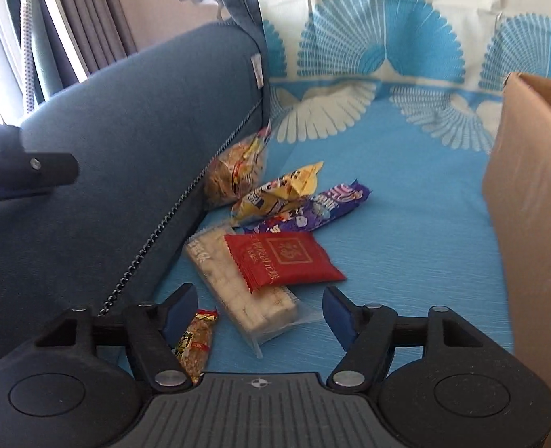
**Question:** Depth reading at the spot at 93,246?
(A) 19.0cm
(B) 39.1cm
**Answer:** A

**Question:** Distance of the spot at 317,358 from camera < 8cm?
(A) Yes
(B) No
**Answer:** B

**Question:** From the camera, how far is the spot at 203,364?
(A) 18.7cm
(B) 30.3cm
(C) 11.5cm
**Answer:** A

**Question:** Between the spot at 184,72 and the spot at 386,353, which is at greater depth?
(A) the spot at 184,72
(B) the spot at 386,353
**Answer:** A

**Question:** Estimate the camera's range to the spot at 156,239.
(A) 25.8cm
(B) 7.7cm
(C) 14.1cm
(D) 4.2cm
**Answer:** A

